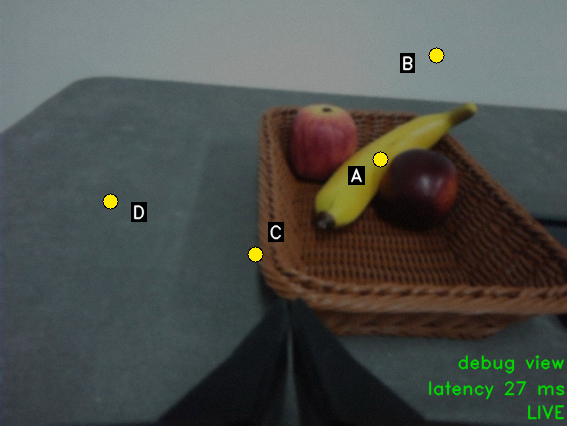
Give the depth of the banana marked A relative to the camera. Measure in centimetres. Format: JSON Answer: {"answer_cm": 37.2}
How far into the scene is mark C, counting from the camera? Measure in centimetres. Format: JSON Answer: {"answer_cm": 32.6}
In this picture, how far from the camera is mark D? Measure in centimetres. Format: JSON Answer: {"answer_cm": 37.2}
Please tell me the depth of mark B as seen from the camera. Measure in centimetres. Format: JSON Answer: {"answer_cm": 68.7}
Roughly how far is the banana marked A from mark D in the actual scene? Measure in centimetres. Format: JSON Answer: {"answer_cm": 25.3}
